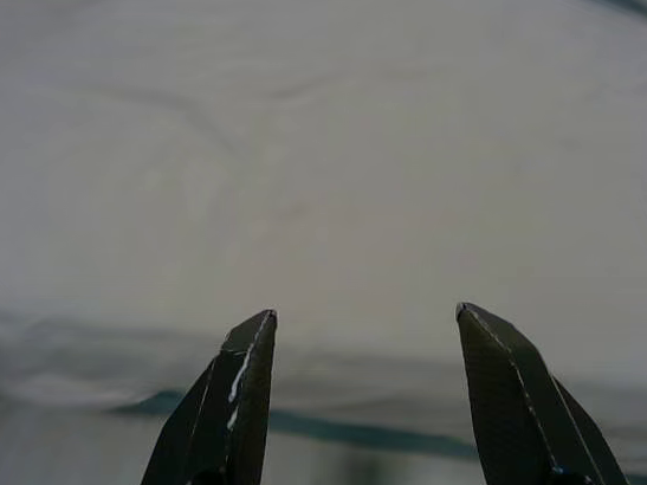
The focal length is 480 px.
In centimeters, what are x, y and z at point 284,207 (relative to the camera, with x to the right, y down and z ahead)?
(-3.5, -3.2, 44.4)

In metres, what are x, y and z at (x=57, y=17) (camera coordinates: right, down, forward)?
(-0.445, -0.377, 0.812)

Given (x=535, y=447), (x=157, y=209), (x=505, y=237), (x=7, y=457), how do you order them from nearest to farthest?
(x=535, y=447) < (x=505, y=237) < (x=157, y=209) < (x=7, y=457)

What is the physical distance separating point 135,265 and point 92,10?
589 mm

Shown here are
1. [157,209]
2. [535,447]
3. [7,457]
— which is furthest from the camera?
[7,457]

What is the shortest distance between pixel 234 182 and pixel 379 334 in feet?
0.686

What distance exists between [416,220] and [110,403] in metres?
0.375

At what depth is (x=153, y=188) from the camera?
19.13 inches

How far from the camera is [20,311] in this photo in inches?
17.26

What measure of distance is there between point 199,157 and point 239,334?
16.76 inches

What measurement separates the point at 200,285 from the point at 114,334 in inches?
3.34

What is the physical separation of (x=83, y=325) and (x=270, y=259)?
17.4cm

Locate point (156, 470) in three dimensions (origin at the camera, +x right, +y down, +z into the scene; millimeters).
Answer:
(-24, 33, 69)

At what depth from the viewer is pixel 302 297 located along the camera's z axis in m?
0.392

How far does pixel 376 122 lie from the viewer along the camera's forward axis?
48.0cm

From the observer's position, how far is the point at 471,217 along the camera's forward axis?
0.403 metres

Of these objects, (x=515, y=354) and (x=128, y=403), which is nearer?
(x=515, y=354)

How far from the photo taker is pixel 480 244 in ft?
1.273

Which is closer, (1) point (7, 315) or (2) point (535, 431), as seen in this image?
(2) point (535, 431)

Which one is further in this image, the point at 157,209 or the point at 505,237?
the point at 157,209

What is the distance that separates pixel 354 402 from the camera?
390mm

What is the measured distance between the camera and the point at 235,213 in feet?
1.479

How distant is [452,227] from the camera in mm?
401
